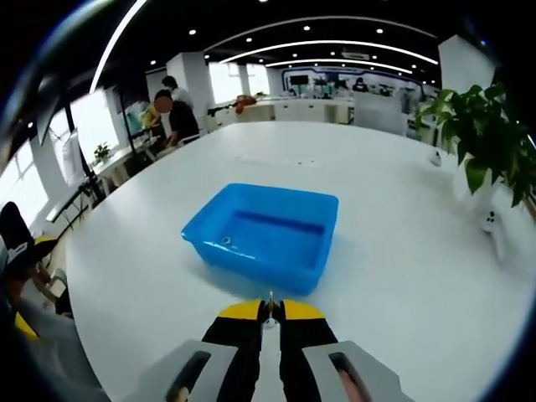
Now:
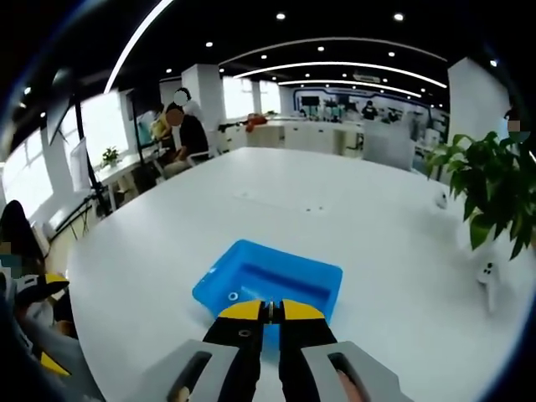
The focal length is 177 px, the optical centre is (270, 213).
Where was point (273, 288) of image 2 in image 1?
[267, 230]
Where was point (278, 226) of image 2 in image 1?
[271, 178]
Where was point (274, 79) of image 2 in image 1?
[261, 61]
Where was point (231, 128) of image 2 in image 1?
[221, 111]
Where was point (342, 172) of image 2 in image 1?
[333, 135]
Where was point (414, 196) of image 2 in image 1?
[407, 154]
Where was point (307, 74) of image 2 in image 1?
[295, 55]
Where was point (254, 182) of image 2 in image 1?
[245, 148]
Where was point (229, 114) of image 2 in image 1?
[217, 99]
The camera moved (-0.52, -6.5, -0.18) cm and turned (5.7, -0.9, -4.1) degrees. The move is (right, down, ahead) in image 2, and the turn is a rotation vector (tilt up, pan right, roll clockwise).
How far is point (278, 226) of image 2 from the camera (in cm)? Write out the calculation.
Match in image 1: (271, 178)
Lens distortion: small
Corrected for the turn = (271, 178) rotated by (-5.7, 0.9, 4.1) degrees = (276, 196)
Parallax in y = 196 - 226 = -30 px
Pixels from centre = 196 - 213 = -17 px
Depth = (focal length * move down - pixels from centre * move ahead) / parallax = (177 * (-6.5) - (-17) * (-0.18)) / (-30) = (-1150.5 - 3.06) / (-30) = -1153.56 / (-30) = 38.5 cm
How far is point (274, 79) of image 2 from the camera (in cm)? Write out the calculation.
Match in image 1: (261, 61)
Lens distortion: too large to triangulate
Depth ≈ 498.9 cm
